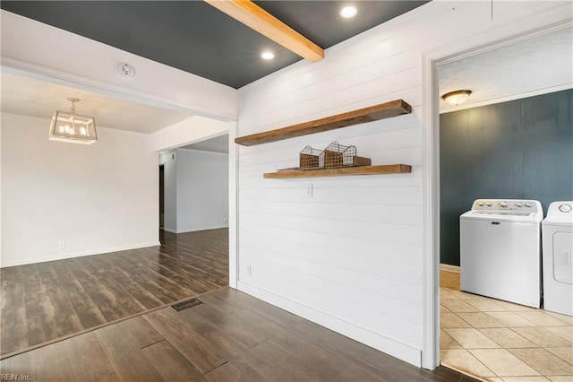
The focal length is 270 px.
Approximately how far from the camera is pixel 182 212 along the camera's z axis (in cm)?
842

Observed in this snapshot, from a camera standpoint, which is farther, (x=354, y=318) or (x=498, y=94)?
(x=498, y=94)

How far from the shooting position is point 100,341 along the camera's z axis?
2.33m

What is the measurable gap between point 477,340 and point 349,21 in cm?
293

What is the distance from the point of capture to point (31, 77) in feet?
7.18

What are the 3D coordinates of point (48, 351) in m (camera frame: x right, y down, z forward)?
(-1.96, 1.32, 2.20)

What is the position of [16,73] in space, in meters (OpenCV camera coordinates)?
(-2.12, -0.92, 2.09)

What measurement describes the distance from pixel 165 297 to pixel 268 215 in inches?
65.3

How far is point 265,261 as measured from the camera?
10.6 feet

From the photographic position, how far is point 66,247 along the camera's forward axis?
530 centimetres

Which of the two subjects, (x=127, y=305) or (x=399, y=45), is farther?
(x=127, y=305)

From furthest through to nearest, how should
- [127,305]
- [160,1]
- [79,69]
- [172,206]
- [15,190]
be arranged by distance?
[172,206]
[15,190]
[127,305]
[79,69]
[160,1]

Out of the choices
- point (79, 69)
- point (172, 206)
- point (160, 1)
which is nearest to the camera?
point (160, 1)

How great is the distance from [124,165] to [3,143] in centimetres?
192

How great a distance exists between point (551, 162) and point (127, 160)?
7532mm

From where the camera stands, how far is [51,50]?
7.14 ft

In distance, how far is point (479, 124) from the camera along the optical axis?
3.94 m

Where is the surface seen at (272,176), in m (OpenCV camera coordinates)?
(-0.15, -0.16, 2.90)

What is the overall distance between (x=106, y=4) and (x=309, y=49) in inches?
63.0

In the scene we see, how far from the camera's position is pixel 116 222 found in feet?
19.5

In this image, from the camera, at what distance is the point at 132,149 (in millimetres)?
6180

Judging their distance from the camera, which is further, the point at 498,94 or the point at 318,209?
the point at 498,94

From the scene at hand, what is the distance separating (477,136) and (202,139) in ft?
14.6
